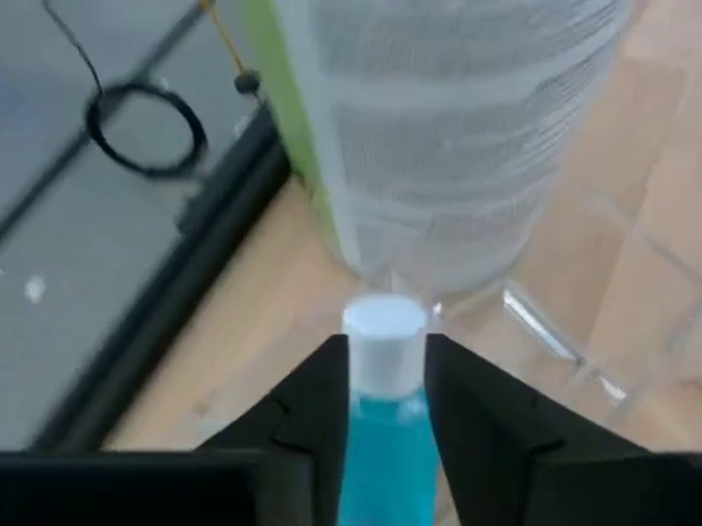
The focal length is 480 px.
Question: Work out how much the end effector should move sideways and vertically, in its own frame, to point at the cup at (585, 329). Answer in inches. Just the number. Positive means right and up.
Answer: (3.5, -1.3)

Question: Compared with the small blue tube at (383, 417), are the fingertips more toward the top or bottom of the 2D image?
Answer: top

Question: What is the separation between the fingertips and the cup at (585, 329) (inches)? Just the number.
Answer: 4.8

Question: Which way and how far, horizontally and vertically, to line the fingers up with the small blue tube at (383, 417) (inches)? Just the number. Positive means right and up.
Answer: (0.0, -0.8)

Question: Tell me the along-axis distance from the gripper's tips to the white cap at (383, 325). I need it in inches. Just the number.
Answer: 0.3

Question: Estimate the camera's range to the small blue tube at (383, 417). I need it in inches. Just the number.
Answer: 4.6

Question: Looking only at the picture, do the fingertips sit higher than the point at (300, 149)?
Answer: no

